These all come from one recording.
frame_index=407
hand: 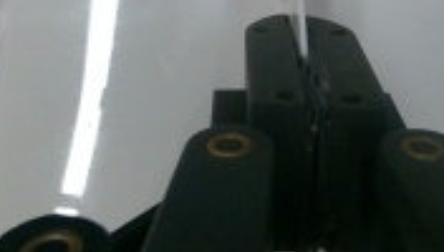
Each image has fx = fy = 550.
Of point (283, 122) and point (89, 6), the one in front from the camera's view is point (283, 122).
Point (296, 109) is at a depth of 8.7 centimeters.
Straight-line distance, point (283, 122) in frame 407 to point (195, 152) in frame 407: 1.7 centimeters.
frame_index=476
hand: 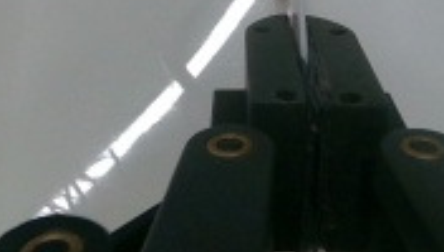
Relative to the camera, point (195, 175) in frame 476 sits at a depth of 7.5 centimeters.
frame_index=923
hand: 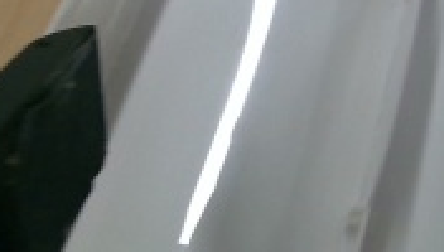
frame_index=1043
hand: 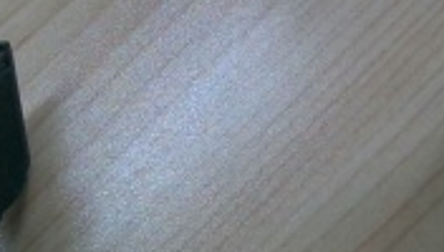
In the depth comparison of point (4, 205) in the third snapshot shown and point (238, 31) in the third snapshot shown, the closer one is point (4, 205) in the third snapshot shown.
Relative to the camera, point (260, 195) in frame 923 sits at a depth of 23.2 centimeters.
